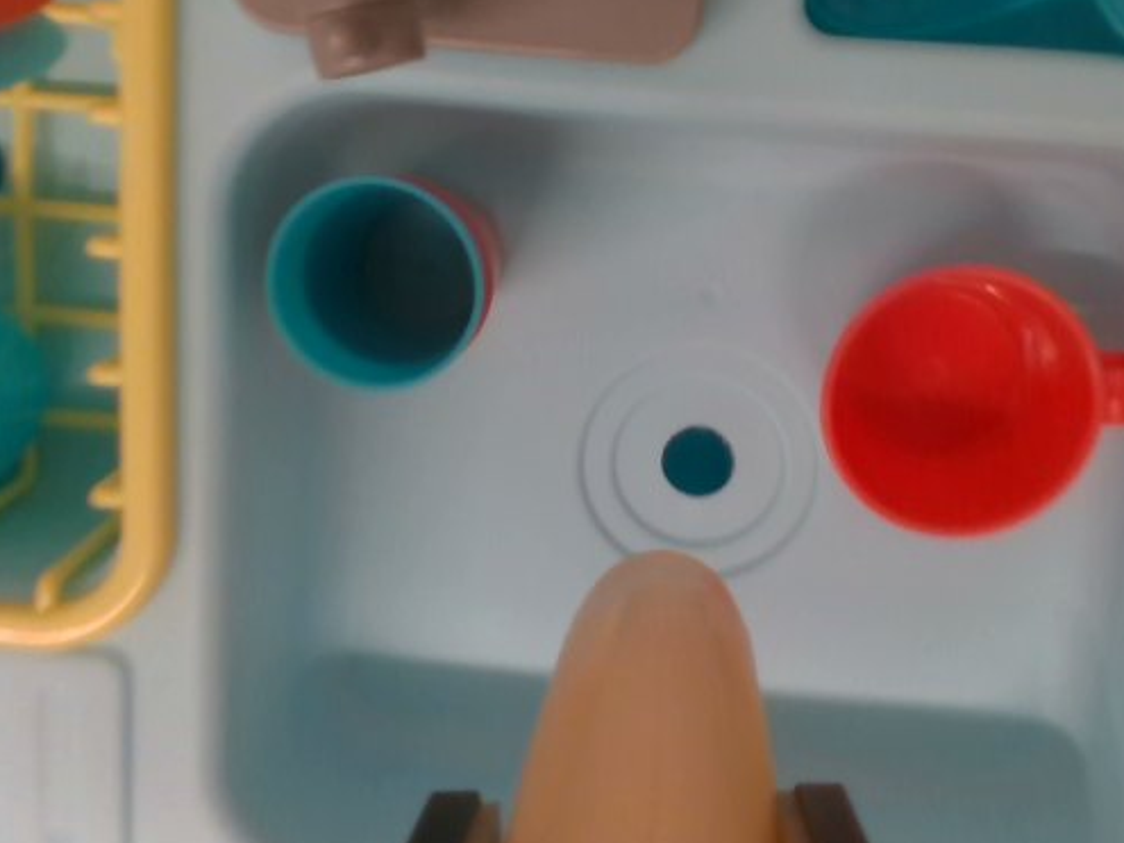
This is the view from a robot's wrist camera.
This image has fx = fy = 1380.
How far into the scene is the toy sink @ (334, 760), counting from the camera? It may not be in the frame, in which case answer 'null'.
Roughly 13.1 inches
Give a pixel on the drain, and its distance along the optical axis in inches. It may not be in the frame, in which case answer 'null'.
(698, 462), 13.4 inches
Point to a yellow rack, then give the depth in inches. It may not be in the frame, in which case answer 'null'.
(132, 260), 10.4 inches
